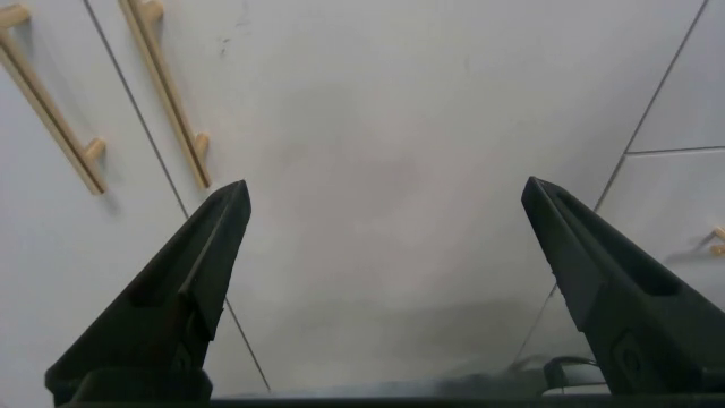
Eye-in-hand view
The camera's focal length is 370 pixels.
> Would you say the spot at pixel (222,17) lies more than 0.09 metres from where the camera is?
Yes
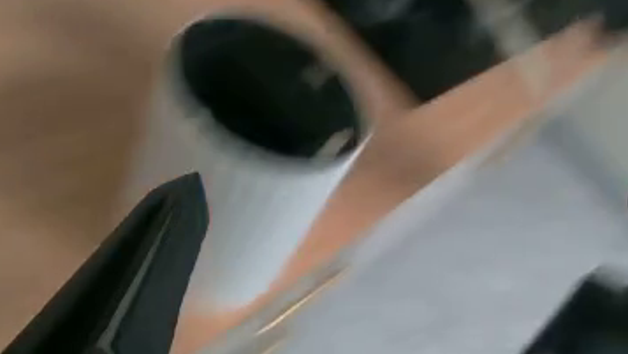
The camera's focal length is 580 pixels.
> Would you say the spot at pixel (194,319) lies more than 0.35 metres from where the camera is?
Yes
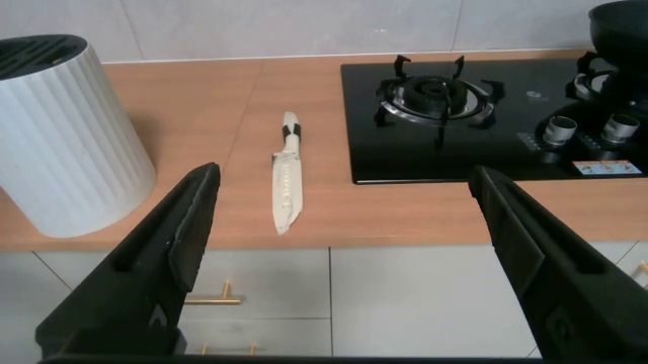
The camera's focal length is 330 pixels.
> Would you say the spot at pixel (513,22) lies more than 2 metres from where the camera is?
No
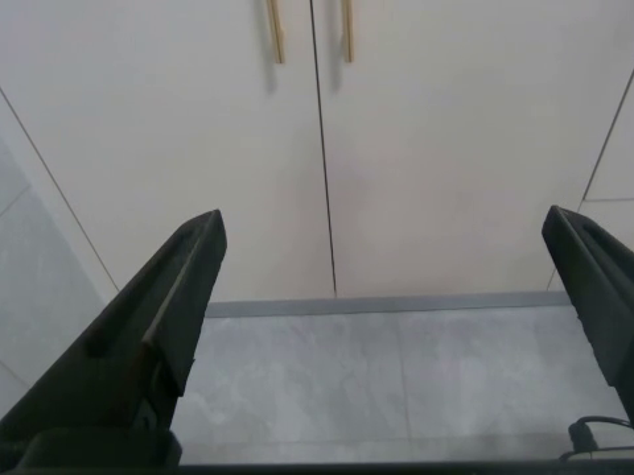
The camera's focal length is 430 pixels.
> Would you say the spot at pixel (445,395) lies more than 1 metre from where the camera is?
No
